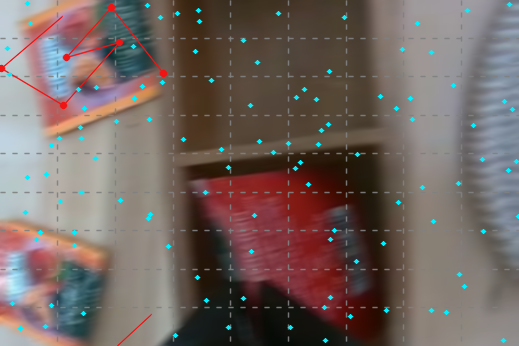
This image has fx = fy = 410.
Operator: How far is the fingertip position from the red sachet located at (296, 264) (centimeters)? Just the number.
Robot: 2
